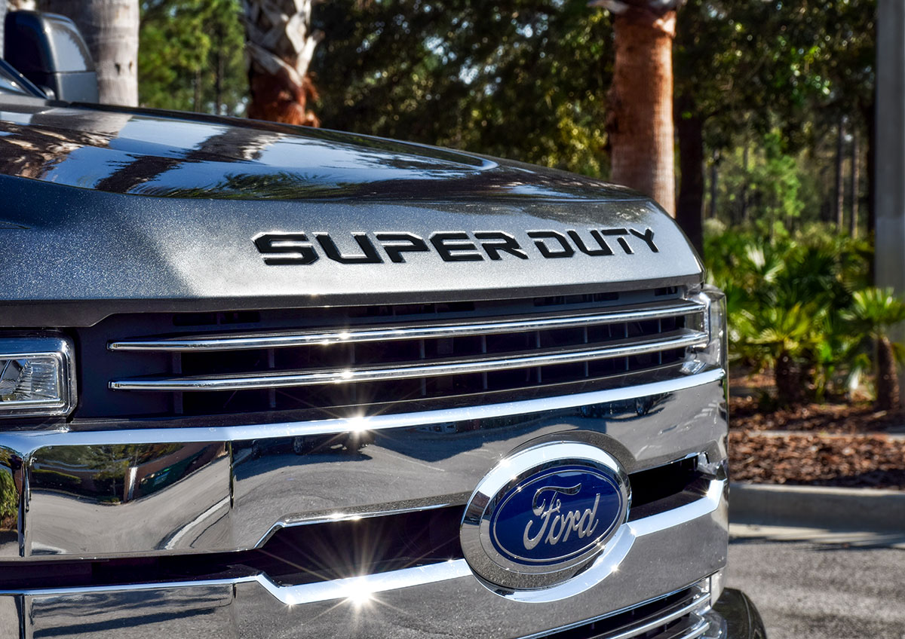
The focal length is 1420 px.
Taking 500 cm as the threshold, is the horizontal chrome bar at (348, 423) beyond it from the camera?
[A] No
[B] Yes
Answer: A
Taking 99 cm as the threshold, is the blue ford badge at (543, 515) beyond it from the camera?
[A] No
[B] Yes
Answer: B
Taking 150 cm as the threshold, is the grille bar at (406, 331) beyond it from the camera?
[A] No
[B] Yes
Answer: B
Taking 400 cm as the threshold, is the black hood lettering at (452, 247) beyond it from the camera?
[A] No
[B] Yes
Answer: A
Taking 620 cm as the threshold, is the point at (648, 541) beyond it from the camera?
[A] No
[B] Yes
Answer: A
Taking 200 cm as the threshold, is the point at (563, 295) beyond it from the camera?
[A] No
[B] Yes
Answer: B
